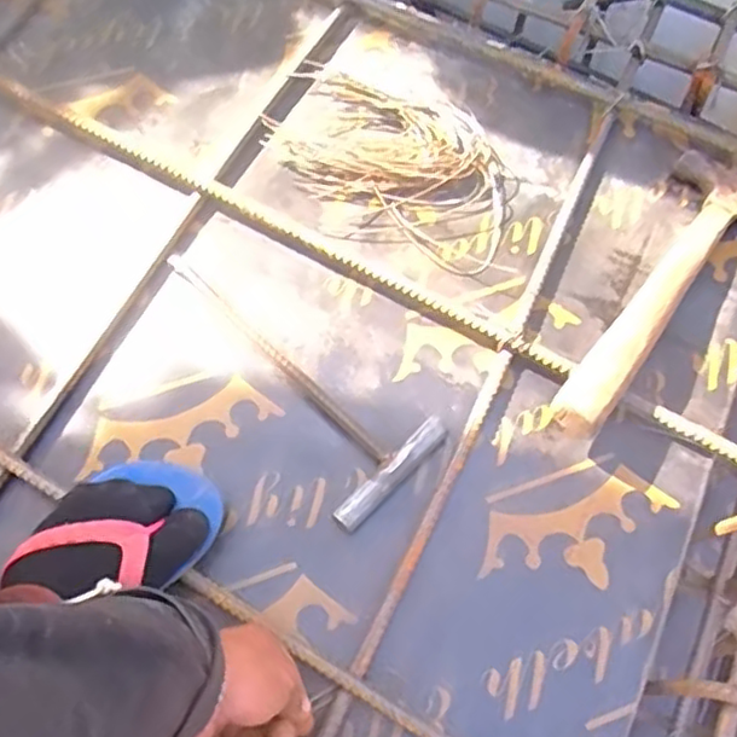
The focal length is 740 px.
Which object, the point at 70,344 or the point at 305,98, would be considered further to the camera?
the point at 305,98

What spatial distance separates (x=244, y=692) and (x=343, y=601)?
15.4cm

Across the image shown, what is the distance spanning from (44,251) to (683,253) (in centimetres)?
56.9

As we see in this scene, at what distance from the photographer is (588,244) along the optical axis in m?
0.697

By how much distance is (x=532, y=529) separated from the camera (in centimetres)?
59.6

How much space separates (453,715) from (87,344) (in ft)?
1.383

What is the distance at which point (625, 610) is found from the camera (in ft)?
1.881

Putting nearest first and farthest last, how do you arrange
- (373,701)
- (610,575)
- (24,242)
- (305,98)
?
(373,701)
(610,575)
(24,242)
(305,98)

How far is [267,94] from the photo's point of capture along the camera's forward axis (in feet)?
2.473

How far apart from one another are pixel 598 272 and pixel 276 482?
13.74 inches

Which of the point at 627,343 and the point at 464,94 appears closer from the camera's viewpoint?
the point at 627,343

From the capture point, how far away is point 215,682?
1.351 ft

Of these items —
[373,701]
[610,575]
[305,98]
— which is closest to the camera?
[373,701]

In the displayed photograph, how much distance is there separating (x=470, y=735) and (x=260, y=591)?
187 mm

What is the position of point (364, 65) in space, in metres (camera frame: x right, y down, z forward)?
(-0.004, -0.312, 0.767)

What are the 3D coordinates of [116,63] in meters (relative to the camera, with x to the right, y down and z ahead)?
(-0.260, -0.315, 0.768)

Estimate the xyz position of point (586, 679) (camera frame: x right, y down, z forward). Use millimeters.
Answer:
(163, 232, 556)

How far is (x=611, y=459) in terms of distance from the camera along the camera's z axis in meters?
0.619

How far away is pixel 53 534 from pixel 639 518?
0.448 m

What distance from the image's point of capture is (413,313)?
2.183ft

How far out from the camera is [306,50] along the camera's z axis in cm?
77.1

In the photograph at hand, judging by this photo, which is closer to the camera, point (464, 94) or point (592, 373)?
point (592, 373)

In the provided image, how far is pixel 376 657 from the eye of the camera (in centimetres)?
54.8
